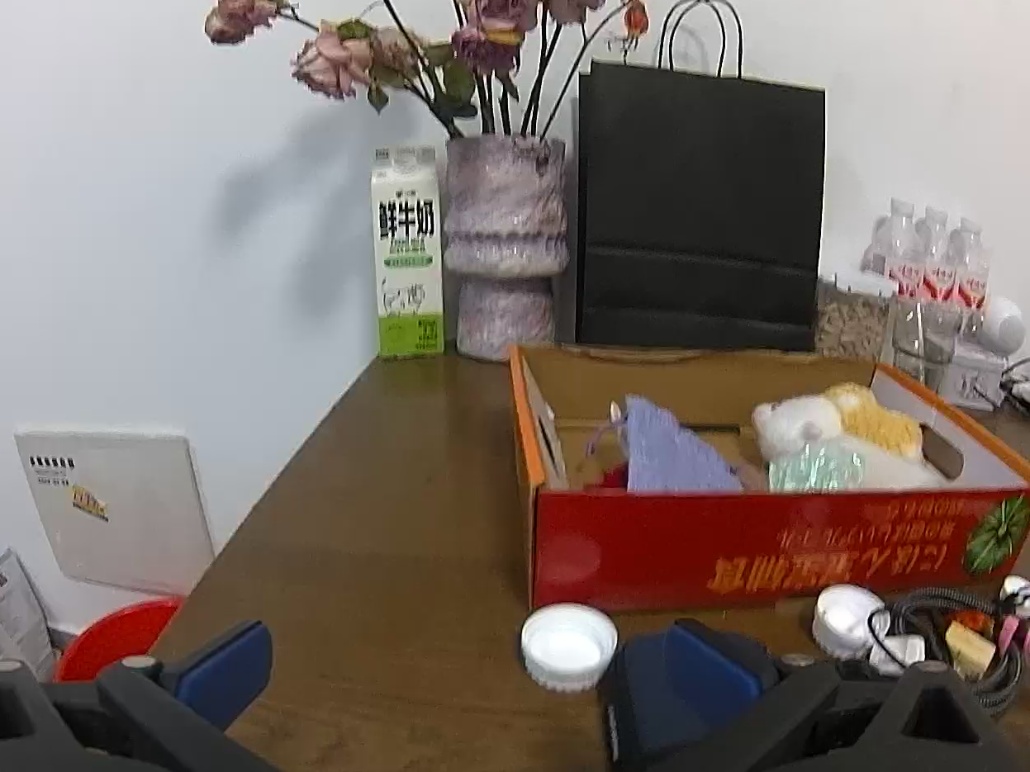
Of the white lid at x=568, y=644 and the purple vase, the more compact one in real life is the white lid.
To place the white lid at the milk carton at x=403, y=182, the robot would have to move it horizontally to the left in the image.
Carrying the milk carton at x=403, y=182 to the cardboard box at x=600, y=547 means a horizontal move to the right in the frame.
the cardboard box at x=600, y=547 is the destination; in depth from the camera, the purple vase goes closer
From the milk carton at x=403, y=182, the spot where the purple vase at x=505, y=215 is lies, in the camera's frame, 10.4 centimetres right, 5.1 centimetres down and 2.4 centimetres back.
